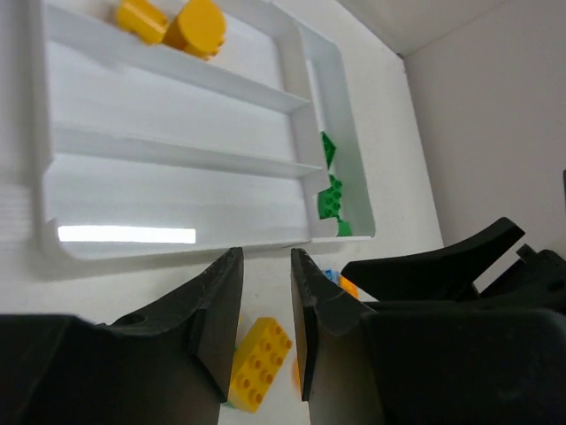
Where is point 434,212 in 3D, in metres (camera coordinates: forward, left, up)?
(0.733, -0.319, 0.012)

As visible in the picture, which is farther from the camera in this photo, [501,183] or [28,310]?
[501,183]

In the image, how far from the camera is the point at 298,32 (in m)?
0.403

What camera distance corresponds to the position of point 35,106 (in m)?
0.215

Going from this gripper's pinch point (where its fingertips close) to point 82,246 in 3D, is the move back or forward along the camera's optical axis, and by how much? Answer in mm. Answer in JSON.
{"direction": "forward", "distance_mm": 72}

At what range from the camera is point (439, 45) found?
0.791 meters

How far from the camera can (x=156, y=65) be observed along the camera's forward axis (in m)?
0.280

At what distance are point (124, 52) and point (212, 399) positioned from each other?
26.5cm

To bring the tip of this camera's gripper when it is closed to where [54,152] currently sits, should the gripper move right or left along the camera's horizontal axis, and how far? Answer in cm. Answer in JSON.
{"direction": "left", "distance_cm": 12.1}

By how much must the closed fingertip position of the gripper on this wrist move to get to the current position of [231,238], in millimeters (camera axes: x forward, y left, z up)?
(161, 42, -3)

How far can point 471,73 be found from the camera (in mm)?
742

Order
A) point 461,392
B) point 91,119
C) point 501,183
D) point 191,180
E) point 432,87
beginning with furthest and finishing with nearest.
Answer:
point 432,87, point 501,183, point 191,180, point 91,119, point 461,392

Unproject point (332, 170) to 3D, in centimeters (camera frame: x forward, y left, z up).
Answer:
(46.1, -6.4, 6.3)

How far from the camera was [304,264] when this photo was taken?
0.394 feet

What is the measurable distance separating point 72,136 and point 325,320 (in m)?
0.211

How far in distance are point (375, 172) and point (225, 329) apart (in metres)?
0.503

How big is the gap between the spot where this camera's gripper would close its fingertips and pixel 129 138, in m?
0.145

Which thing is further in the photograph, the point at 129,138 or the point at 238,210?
the point at 238,210

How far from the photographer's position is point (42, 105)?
20.3cm

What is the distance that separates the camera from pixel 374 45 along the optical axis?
27.19 inches

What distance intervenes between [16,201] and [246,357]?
7.06 inches

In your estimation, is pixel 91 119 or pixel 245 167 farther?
pixel 245 167

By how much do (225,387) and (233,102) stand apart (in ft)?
0.987

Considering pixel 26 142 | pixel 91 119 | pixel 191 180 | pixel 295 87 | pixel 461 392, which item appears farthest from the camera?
pixel 295 87

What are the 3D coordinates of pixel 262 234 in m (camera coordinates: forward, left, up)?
(0.339, 0.022, -0.016)

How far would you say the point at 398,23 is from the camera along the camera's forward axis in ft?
2.380

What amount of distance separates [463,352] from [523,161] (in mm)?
792
